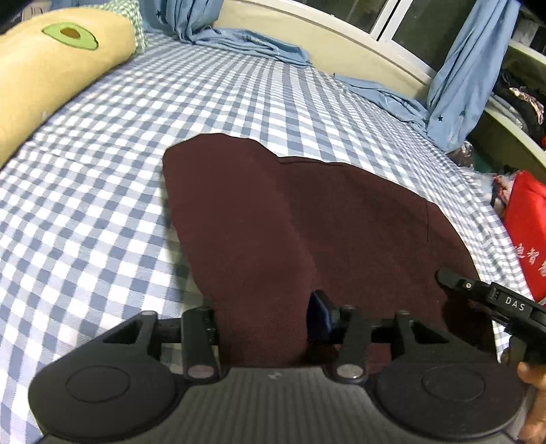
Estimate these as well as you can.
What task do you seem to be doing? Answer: Handling or folding a dark brown cloth
For this image, is the camera closer to the spot at [65, 222] or not, when compared with the spot at [422, 325]? Answer: no
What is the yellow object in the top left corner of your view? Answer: Part of a pillow or cushion
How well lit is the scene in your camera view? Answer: It is bright and evenly lit, with soft shadows.
Give me the depth of the spot at [256, 97]. I need it in mm. Answer: approximately 464 mm
How far away does the spot at [189, 135] sit from the point where this was shot in mm? Answer: approximately 298 mm
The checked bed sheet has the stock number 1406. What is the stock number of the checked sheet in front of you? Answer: 1406
Tell me the distance from the viewpoint to the bed at [102, 205]. I need it in mm. Answer: approximately 186 mm
